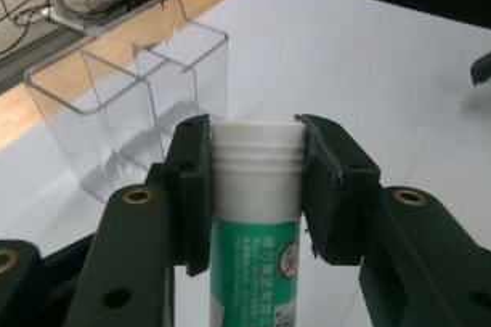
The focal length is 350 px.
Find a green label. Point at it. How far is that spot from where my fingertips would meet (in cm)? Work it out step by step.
Where the fingertips would meet: at (246, 163), depth ≈ 10.8 cm
Green label: at (255, 249), depth ≈ 9.8 cm
Ahead = object depth − fingertip depth = 9.8 − 10.8 = -1.0 cm
Right of the fingertips ≈ 0.2 cm
Down from the fingertips ≈ 2.5 cm
Straight-line distance = √(ahead² + right² + down²) = √((-1.0)² + 0.2² + 2.5²) = 2.7 cm
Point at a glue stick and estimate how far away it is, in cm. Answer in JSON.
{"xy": [257, 149], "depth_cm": 9.6}
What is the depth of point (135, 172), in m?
0.25
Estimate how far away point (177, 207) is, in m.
0.08
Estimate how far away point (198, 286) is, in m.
0.23
